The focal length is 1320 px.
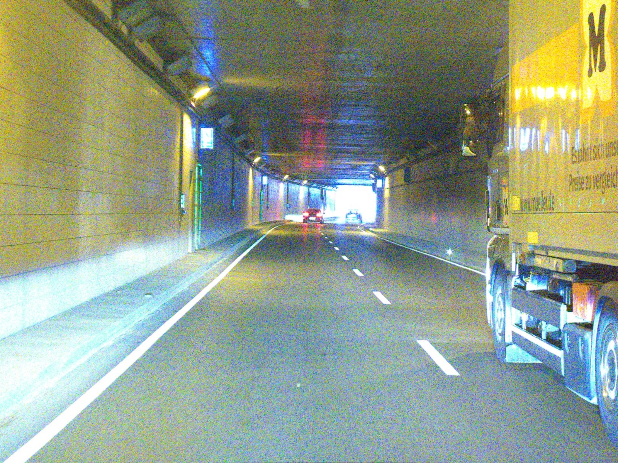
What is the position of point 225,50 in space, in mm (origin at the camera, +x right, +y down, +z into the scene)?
(-1660, -3602, 26443)

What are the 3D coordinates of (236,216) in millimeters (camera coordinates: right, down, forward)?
(-2789, -564, 51043)

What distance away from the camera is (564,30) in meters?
10.4

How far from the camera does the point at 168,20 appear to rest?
20.8 metres

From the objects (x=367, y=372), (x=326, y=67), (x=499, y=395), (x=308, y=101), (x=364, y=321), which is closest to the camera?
(x=499, y=395)

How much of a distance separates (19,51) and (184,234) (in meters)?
17.0

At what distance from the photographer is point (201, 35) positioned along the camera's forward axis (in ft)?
79.6

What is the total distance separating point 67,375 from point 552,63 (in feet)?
16.1

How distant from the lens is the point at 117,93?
19143mm

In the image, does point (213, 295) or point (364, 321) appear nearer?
point (364, 321)

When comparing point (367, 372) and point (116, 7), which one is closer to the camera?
point (367, 372)

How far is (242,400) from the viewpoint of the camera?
10.7 m

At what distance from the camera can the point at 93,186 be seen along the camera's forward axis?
57.1 feet

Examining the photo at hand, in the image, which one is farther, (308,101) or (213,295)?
(308,101)

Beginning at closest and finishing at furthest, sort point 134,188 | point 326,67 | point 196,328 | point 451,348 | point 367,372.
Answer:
point 367,372 → point 451,348 → point 196,328 → point 134,188 → point 326,67

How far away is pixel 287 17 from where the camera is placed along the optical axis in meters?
21.7

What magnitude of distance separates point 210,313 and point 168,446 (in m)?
10.4

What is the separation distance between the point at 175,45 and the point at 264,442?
17.7m

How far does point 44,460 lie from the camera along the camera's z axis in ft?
26.5

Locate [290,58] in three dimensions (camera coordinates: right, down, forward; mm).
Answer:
(-378, -3589, 27525)

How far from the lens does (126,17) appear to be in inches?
793

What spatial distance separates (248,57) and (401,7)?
7683 millimetres

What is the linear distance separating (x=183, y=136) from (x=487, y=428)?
2032cm
